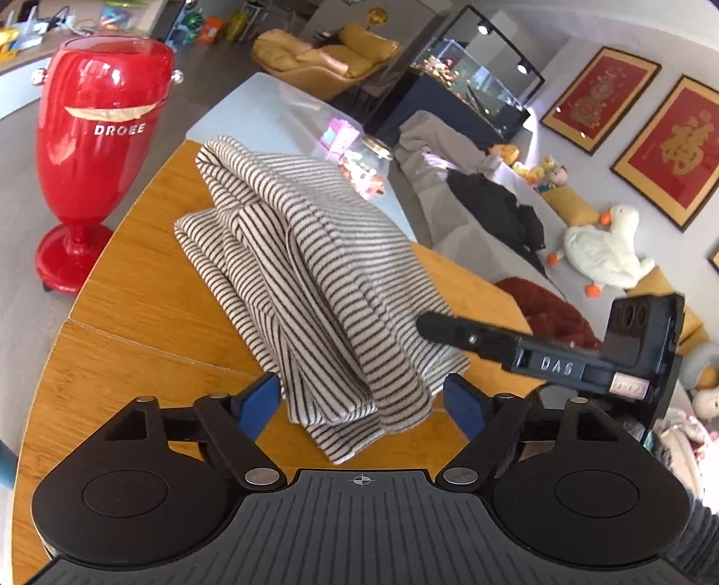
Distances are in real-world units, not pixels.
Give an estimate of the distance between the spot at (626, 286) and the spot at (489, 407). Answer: 167.8 cm
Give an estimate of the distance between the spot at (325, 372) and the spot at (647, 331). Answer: 19.9 cm
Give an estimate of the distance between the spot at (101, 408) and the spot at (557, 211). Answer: 212.0 cm
